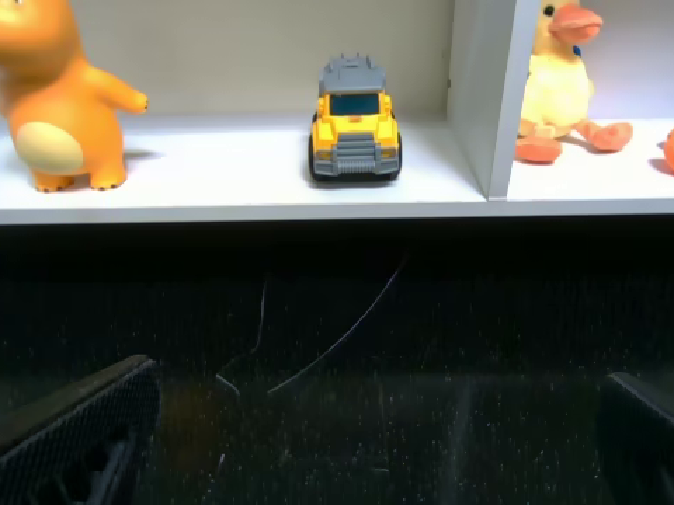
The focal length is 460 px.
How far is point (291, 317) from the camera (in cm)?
34.4
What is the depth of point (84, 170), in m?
0.311
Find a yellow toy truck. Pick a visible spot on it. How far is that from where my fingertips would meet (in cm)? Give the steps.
Where the fingertips would meet: at (354, 421), depth ≈ 9.6 cm
Yellow toy truck: at (355, 138), depth ≈ 28.7 cm
Ahead = object depth − fingertip depth = 28.7 − 9.6 = 19.1 cm
Right of the fingertips ≈ 0.1 cm
Down from the fingertips ≈ -10.9 cm
Straight-line distance = √(ahead² + right² + down²) = √(19.1² + 0.1² + (-10.9)²) = 22.0 cm
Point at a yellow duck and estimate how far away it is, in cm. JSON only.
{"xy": [558, 96], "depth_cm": 33.8}
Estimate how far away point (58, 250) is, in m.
0.433
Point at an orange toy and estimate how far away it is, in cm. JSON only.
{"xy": [59, 97], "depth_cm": 28.2}
